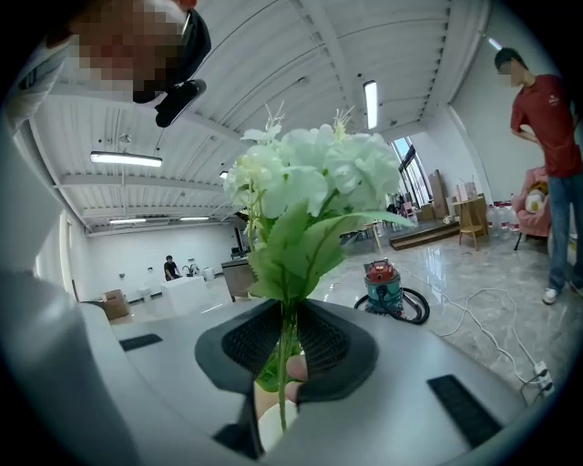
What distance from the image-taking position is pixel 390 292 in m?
0.951

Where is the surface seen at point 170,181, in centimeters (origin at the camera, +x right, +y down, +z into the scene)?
(-278.6, -117.3, 250.8)

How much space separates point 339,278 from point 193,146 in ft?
11.377

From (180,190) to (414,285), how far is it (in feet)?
16.751

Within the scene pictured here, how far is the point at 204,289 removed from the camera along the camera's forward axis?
2475 millimetres

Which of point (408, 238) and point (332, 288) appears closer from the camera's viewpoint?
point (332, 288)

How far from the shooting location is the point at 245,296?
2.084m

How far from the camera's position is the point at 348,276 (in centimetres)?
215.5

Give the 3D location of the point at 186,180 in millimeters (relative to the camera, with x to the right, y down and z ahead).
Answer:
(-2581, -1271, 2827)

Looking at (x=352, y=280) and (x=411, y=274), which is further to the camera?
(x=352, y=280)

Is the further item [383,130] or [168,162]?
[383,130]

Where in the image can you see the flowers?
[310, 195]

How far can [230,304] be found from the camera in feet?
7.085

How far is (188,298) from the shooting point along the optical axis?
84.04 inches

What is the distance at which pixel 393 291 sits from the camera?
949mm

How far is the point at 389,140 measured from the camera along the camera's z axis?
2.667 meters

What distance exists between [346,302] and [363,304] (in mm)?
218

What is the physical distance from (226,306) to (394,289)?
2.434 meters
